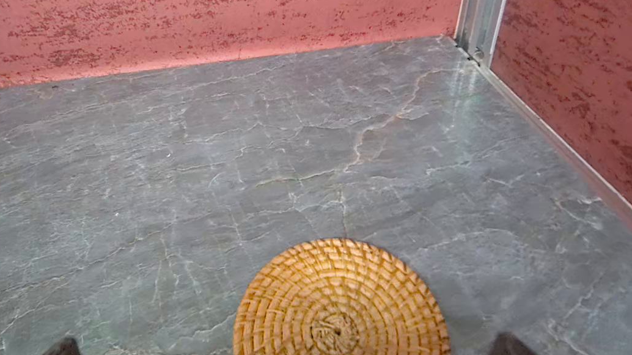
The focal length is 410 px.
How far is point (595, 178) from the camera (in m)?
0.350
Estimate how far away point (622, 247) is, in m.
0.239
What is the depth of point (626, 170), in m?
0.327
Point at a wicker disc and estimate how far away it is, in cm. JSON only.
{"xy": [340, 338], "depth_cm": 20.6}
